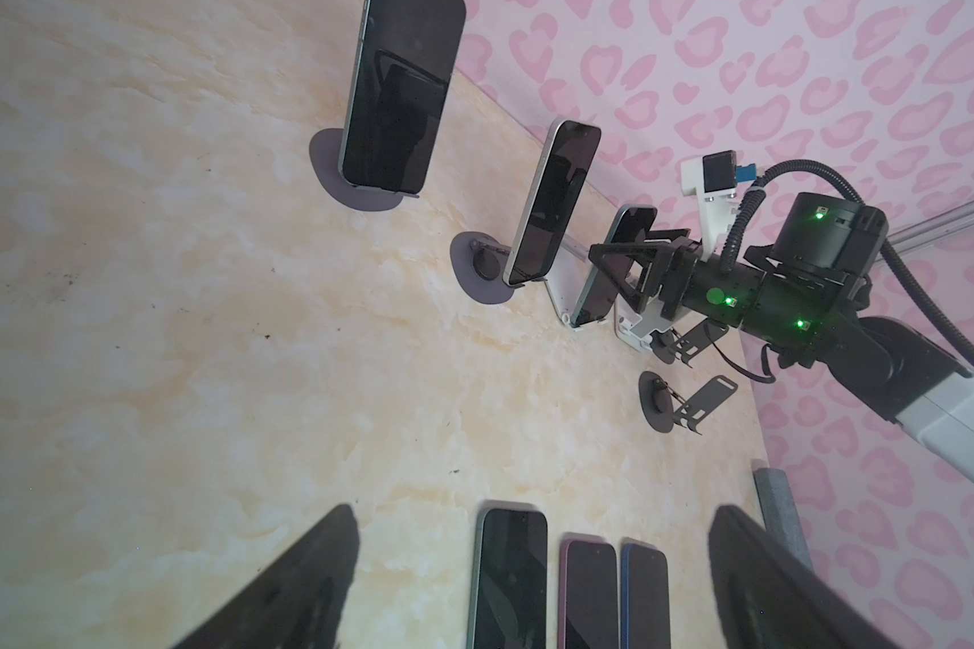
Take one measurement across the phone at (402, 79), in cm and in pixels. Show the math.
True span ≈ 6.8 cm
Edges: (355, 71), (447, 87)
Apparent span = √((447 - 355)² + (87 - 71)²) = 93 px
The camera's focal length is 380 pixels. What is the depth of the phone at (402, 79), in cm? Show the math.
Depth = focal length × true span / apparent span = 380 × 6.8 / 93 = 27.8 cm
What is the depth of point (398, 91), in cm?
28.7
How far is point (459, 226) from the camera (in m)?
0.42
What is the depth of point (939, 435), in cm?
26.2
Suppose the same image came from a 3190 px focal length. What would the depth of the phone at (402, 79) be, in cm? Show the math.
Depth = focal length × true span / apparent span = 3190 × 6.8 / 93 = 233.2 cm
